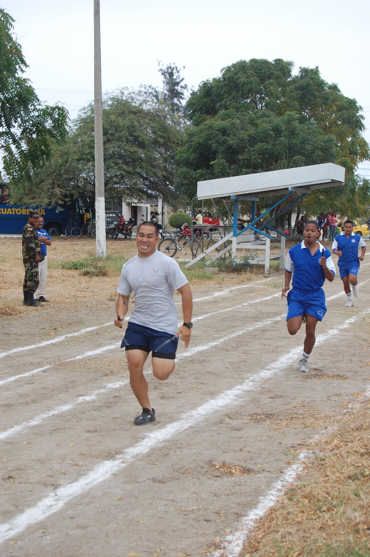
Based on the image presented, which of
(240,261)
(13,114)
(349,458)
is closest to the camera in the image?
(349,458)

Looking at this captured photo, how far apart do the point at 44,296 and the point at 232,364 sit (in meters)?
6.59

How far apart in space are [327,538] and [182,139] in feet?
109

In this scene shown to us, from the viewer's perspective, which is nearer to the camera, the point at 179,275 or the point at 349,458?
the point at 349,458

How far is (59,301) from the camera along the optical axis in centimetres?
1227

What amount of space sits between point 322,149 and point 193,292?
15309 mm

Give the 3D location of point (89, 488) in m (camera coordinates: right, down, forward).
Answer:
(-0.64, 1.39, 3.89)

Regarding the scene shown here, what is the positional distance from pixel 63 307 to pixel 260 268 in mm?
8421

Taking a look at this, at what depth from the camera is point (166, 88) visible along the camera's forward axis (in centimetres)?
6994

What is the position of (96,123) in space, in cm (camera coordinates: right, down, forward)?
(-292, -512, 1930)

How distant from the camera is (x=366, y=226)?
157ft

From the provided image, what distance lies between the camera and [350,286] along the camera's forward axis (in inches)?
593

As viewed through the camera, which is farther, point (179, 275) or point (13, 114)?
point (13, 114)

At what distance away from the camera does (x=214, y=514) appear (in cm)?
352

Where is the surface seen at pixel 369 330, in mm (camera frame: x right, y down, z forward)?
(2937, 837, 9328)

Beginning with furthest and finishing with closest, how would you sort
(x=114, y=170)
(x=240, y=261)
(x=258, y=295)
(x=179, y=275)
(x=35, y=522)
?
(x=114, y=170) → (x=240, y=261) → (x=258, y=295) → (x=179, y=275) → (x=35, y=522)

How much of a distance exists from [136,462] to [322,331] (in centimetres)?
568

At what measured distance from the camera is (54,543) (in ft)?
10.6

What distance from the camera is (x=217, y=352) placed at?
7.89m

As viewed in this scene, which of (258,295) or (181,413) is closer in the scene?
(181,413)

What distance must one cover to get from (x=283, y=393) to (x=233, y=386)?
0.56 m

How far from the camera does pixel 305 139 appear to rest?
2641 centimetres

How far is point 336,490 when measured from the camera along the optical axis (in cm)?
364
